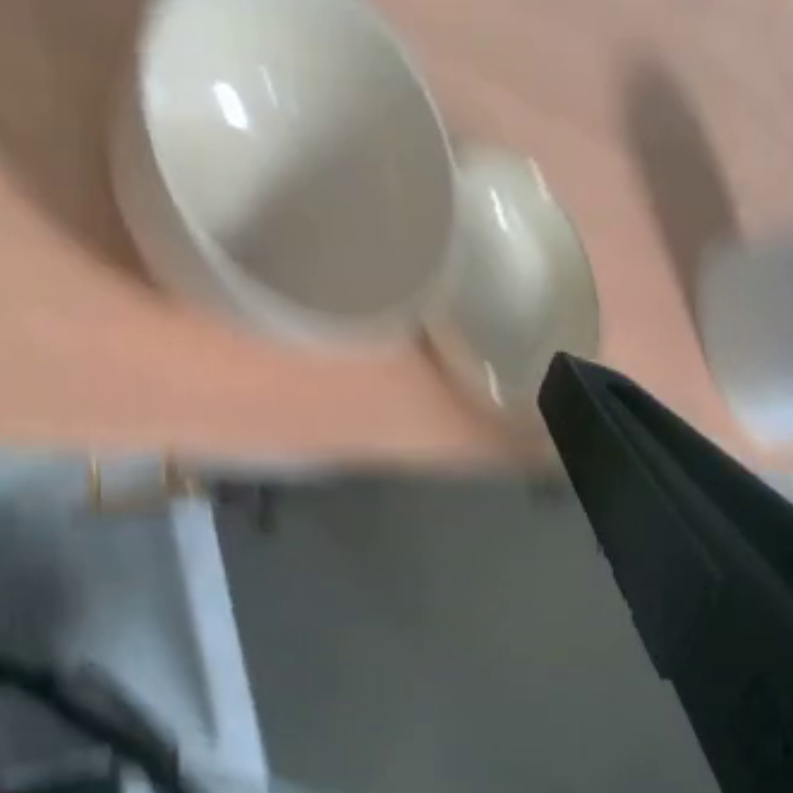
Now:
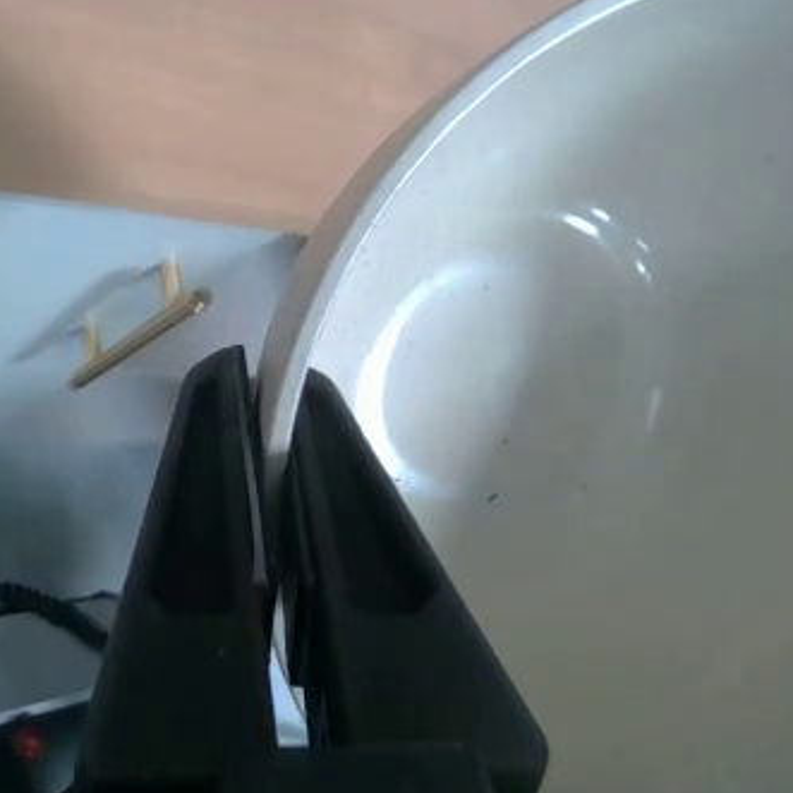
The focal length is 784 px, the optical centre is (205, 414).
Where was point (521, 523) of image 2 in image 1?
out of view
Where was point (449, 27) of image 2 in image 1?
[447, 307]
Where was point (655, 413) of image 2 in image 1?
out of view
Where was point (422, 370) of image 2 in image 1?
out of view
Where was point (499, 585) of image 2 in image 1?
out of view
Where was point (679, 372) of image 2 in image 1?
out of view
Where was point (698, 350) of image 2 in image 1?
out of view
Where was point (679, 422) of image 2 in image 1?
out of view
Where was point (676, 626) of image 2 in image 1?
out of view
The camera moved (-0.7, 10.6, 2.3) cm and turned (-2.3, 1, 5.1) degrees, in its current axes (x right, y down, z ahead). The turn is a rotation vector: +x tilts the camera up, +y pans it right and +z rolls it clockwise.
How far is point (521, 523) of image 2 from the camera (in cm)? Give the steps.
Same point in image 1: out of view, so can't triangulate
Depth by eye: about 16.2 cm
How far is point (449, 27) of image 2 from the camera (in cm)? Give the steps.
Same point in image 1: (447, 307)
Lens distortion: small
Corrected for the turn = (447, 307) rotated by (2.3, -1, -5.1) degrees = (422, 255)
Disparity in y = 255 - 27 = 228 px
Pixels from centre = 255 - 414 = -159 px
Depth = (focal length * move down - pixels from centre * move ahead) / disparity = (784 * 10.6 - (-159) * 2.3) / 228 = (8310.4 - (-365.7)) / 228 = 8676.1 / 228 = 38.1 cm
